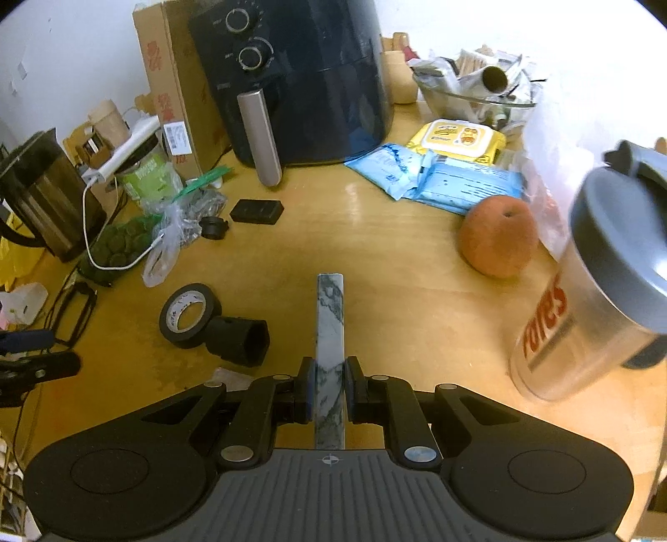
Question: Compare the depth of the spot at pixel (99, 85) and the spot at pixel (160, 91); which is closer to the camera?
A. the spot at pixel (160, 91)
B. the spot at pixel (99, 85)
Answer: A. the spot at pixel (160, 91)

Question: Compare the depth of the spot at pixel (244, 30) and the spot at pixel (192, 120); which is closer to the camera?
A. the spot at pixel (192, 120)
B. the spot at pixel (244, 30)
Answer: B. the spot at pixel (244, 30)

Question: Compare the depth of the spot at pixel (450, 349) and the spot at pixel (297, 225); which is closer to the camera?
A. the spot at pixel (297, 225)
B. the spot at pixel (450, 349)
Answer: B. the spot at pixel (450, 349)

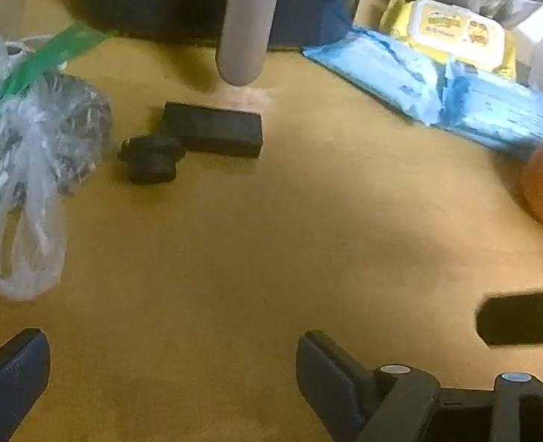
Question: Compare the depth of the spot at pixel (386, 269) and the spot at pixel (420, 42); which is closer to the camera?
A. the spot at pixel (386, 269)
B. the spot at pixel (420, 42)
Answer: A. the spot at pixel (386, 269)

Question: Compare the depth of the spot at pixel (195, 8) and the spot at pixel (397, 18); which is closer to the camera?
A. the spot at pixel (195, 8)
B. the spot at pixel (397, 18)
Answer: A. the spot at pixel (195, 8)

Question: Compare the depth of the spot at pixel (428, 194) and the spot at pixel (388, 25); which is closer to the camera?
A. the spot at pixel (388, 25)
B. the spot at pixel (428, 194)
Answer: B. the spot at pixel (428, 194)

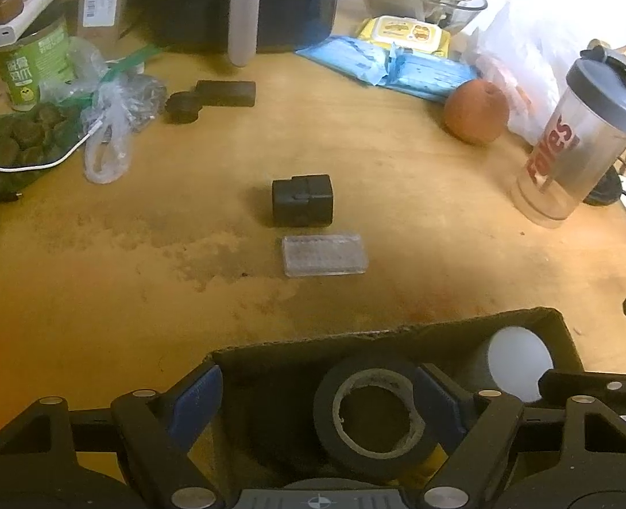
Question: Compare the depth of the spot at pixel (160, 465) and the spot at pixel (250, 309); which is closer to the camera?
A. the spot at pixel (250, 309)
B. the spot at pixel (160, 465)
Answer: B. the spot at pixel (160, 465)

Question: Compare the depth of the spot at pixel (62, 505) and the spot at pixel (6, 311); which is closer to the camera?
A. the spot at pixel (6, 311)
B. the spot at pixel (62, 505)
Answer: B. the spot at pixel (62, 505)

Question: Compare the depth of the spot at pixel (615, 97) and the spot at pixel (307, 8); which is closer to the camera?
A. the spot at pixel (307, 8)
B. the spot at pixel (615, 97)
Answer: B. the spot at pixel (615, 97)

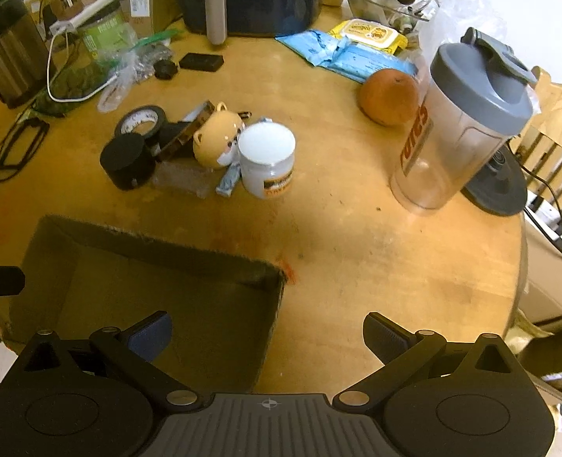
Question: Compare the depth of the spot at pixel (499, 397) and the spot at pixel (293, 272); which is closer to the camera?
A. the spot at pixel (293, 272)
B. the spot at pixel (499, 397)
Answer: B. the spot at pixel (499, 397)

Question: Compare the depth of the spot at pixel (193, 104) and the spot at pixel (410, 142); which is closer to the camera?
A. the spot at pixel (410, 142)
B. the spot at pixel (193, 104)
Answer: A. the spot at pixel (410, 142)

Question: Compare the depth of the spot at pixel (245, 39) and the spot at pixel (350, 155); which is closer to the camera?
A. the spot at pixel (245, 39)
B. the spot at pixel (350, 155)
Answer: B. the spot at pixel (350, 155)

